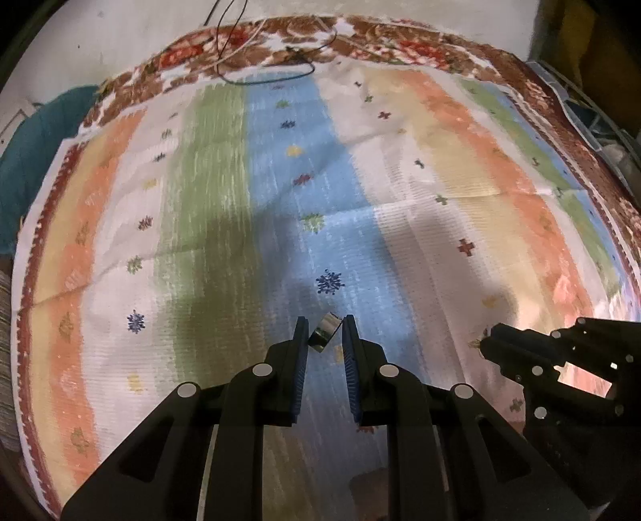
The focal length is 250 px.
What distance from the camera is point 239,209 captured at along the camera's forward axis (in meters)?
0.232

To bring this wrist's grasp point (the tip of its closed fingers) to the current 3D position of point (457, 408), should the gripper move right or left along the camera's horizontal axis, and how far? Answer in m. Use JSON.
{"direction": "right", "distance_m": 0.040}

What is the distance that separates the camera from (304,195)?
0.781 feet

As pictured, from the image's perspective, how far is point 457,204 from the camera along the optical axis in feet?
0.792

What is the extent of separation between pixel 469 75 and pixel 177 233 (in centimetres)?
81.2

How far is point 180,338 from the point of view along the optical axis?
0.174m

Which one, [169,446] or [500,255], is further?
[500,255]

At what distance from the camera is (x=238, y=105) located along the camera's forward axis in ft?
1.039

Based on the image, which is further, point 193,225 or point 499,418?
point 193,225

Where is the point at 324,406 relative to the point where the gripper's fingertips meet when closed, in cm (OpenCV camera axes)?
(0.0, 7.0, 3.0)

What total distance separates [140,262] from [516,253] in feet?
1.343

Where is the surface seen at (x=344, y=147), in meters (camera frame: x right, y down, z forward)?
(0.024, -0.141, 0.273)

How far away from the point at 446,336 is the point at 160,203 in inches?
12.77

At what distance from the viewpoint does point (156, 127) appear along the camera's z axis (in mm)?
299

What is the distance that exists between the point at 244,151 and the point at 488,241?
302 millimetres

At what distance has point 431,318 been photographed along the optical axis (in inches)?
7.53

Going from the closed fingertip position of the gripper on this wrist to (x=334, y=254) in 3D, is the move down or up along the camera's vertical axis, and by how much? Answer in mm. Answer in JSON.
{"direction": "up", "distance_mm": 43}

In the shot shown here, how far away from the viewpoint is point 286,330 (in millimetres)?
186

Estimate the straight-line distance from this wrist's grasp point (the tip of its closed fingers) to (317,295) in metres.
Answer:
0.070

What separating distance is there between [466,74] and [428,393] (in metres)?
0.804

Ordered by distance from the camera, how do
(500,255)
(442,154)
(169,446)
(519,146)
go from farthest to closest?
(519,146) → (442,154) → (500,255) → (169,446)

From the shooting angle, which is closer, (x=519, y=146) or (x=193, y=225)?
(x=193, y=225)

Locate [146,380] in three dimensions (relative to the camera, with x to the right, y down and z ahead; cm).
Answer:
(-15.3, 10.0, 15.3)

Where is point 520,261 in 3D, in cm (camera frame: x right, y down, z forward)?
(22.5, -0.3, 21.7)

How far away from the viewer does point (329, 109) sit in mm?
311

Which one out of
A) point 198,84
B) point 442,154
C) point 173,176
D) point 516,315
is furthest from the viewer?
point 198,84

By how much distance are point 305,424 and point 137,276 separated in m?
0.206
